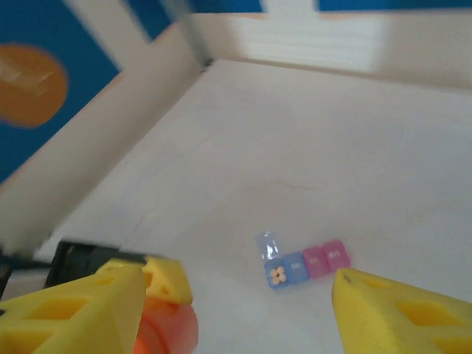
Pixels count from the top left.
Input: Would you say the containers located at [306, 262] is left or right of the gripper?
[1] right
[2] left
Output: 1
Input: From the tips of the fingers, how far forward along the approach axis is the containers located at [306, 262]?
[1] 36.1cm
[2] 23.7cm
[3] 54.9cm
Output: 2
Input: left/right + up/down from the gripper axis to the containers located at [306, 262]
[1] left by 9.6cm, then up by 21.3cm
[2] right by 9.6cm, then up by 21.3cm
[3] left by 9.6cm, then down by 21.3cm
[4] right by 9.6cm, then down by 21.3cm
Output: 4
